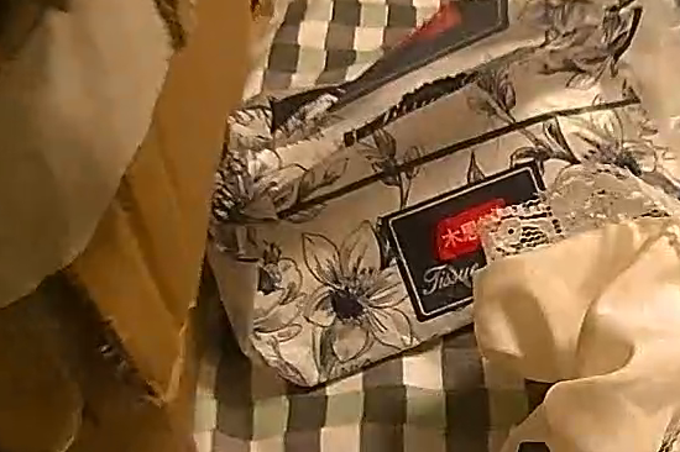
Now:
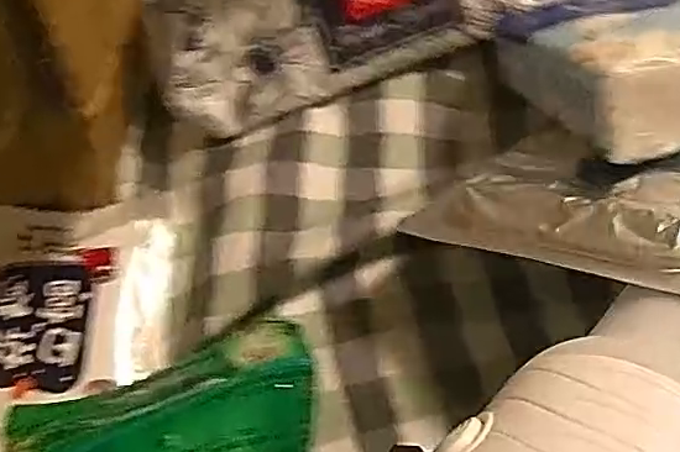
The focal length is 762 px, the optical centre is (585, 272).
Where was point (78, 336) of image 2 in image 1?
out of view
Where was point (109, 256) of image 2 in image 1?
out of view
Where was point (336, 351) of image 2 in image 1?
out of view
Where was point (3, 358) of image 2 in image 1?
out of view
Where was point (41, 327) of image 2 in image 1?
out of view
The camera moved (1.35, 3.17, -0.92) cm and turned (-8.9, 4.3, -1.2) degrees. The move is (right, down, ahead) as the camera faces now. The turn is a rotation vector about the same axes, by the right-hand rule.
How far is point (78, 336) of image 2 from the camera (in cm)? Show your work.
In image 1: out of view, so can't triangulate
Estimated depth ≈ 13.2 cm
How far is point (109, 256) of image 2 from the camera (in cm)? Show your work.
In image 1: out of view, so can't triangulate
Estimated depth ≈ 14.3 cm
